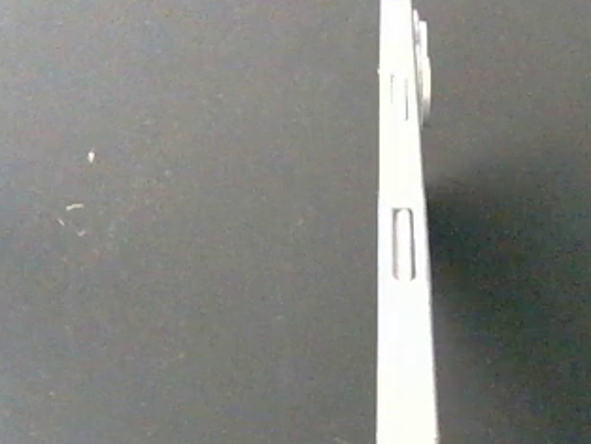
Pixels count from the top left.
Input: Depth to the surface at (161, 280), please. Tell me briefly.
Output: 11.4 inches, roughly.
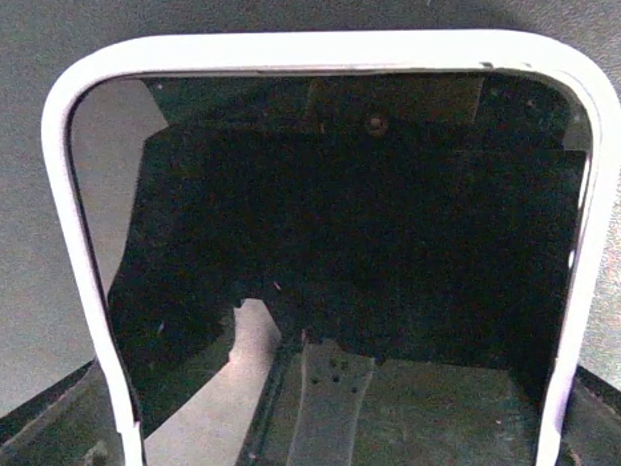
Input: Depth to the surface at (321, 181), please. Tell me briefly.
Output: 2.9 inches, roughly.
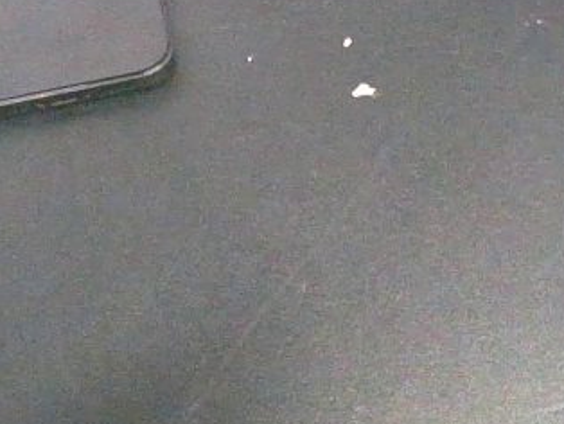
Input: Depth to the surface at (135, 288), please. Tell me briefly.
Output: 7.6 inches, roughly.
